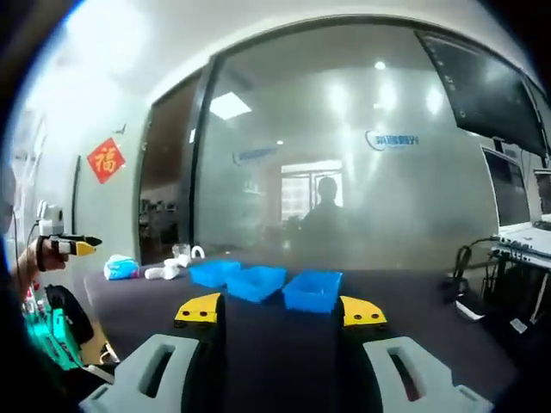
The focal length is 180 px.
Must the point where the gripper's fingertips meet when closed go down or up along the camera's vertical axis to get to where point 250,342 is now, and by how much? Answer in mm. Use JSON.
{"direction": "down", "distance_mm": 167}

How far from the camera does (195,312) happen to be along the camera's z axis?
7.6 centimetres

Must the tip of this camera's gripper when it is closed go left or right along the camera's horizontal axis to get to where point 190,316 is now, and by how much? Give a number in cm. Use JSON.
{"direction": "left", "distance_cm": 5.9}

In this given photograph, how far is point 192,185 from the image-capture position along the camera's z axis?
0.961 m

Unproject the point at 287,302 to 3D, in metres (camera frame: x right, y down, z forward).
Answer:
(0.005, 0.206, 0.383)

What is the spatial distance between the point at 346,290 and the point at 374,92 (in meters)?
0.825

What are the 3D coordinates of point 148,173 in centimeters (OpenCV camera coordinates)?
(-125.0, -35.9, 130.5)

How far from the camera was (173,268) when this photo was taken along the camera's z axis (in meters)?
0.532

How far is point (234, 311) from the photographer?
360 millimetres

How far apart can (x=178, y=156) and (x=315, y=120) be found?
100.4 centimetres

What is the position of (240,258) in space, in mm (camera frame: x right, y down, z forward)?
(-219, 229, 868)

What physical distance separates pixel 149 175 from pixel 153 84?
108.4cm

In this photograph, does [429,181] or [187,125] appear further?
[187,125]

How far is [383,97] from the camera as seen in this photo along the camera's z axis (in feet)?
2.019

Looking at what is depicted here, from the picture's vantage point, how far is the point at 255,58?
864 millimetres

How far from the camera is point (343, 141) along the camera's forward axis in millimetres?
691

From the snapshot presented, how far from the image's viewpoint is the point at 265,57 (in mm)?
837

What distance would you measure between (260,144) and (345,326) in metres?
0.863

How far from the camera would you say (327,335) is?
269 millimetres

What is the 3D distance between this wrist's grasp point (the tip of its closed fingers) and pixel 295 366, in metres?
0.176

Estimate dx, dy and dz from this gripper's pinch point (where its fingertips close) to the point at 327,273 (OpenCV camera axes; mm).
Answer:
(112, 120, 369)

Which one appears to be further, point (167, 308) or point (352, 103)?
point (352, 103)

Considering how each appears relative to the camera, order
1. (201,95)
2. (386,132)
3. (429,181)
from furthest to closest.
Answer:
(201,95) > (386,132) > (429,181)

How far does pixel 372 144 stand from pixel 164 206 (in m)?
1.451

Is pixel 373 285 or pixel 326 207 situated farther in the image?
pixel 326 207

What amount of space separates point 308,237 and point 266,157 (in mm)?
410

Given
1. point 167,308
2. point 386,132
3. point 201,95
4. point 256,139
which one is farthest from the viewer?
point 201,95
